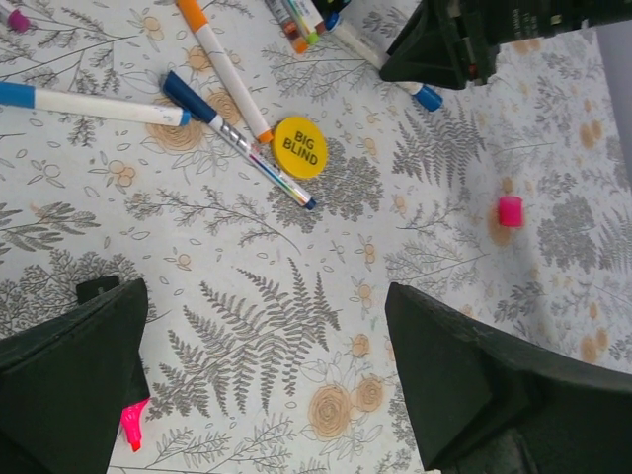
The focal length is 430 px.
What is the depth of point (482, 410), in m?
0.083
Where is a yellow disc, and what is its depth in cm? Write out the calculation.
Location: (297, 145)
Opposite edges: (282, 120), (316, 175)
Size in the image = √((316 − 282)² + (175 − 120)²) = 65 px
Actual size ≈ 5.0 cm
Depth = focal length × actual size ÷ size in the image = 430 × 5.0 ÷ 65 = 33.1 cm
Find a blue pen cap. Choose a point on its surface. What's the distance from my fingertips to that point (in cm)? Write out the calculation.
Where the fingertips would meet: at (266, 295), depth ≈ 14.9 cm
Blue pen cap: at (179, 91), depth ≈ 28.3 cm
Ahead = object depth − fingertip depth = 28.3 − 14.9 = 13.4 cm
Right of the fingertips ≈ -6.0 cm
Down from the fingertips ≈ -11.9 cm
Straight-line distance = √(ahead² + right² + down²) = √(13.4² + (-6.0)² + (-11.9)²) = 18.9 cm
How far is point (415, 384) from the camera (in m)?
0.121
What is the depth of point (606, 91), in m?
0.663
